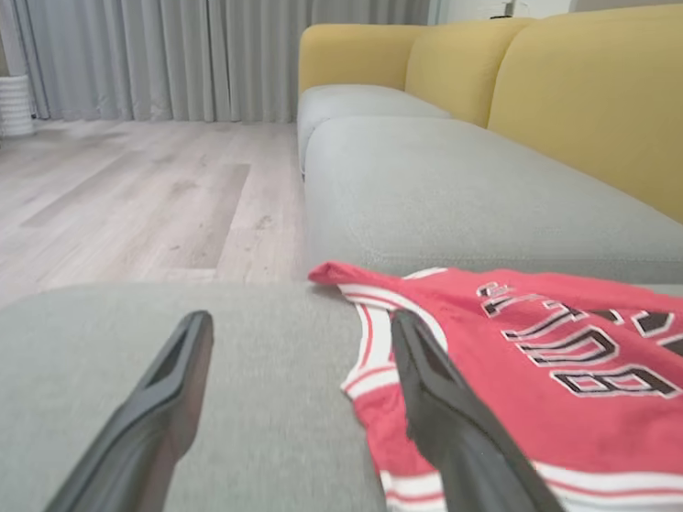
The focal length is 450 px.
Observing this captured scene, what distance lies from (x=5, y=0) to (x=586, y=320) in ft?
13.238

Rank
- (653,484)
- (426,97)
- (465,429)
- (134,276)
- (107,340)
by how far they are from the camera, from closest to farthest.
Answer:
(465,429)
(653,484)
(107,340)
(134,276)
(426,97)

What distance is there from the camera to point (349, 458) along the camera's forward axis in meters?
0.230

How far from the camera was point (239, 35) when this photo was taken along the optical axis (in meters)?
3.259

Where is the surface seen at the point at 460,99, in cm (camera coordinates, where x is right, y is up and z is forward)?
(44.8, 59.2, 178.6)

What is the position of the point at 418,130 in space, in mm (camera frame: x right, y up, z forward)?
(205, 337, 1261)

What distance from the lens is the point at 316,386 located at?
0.280 meters

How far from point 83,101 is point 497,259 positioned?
3.611 m

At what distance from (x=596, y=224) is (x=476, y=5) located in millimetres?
2259

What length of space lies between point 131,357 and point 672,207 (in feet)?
2.936

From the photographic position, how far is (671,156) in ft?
2.719

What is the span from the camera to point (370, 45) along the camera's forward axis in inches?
102.10

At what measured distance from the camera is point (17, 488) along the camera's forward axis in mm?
203

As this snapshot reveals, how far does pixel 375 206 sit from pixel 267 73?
3.027m

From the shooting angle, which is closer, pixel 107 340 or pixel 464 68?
pixel 107 340

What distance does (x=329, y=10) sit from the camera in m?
3.282

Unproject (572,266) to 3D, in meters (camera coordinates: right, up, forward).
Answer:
(0.303, -0.014, 0.613)

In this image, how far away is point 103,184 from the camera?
74.05 inches

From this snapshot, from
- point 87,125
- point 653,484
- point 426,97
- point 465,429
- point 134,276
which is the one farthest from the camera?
point 87,125

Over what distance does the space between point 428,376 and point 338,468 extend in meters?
0.162

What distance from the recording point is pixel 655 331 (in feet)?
1.076

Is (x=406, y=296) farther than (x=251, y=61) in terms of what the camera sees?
No

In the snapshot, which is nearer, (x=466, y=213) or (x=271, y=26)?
(x=466, y=213)
